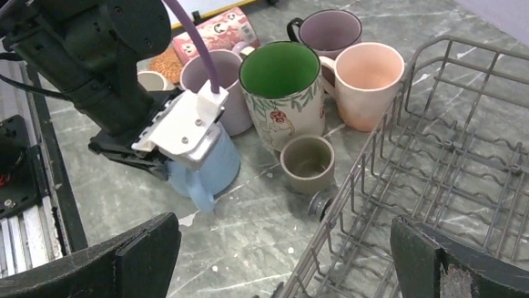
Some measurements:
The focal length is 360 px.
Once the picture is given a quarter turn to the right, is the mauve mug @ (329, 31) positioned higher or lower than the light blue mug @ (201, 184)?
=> lower
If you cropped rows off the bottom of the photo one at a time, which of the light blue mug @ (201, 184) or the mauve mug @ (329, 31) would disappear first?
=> the light blue mug
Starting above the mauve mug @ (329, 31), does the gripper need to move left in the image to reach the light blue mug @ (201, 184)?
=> yes
